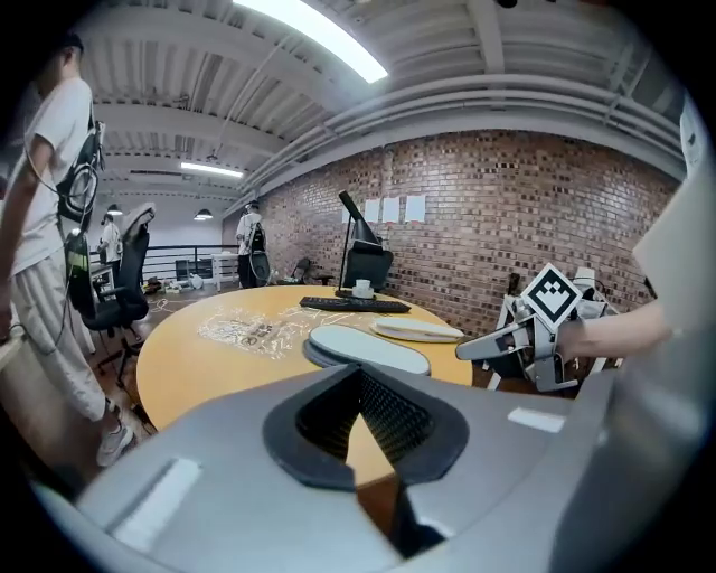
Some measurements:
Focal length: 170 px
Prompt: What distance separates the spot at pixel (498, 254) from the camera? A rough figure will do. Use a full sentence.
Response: The distance from the camera to the spot at pixel (498, 254) is 50 in.

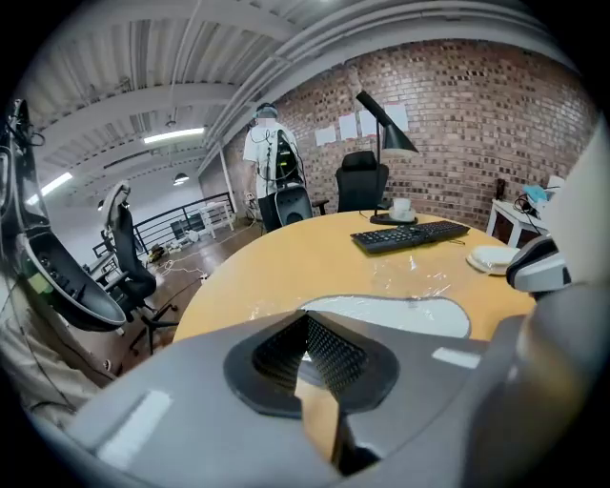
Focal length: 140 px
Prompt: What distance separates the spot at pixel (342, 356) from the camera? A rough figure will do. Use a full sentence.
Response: The distance from the camera to the spot at pixel (342, 356) is 3 in.

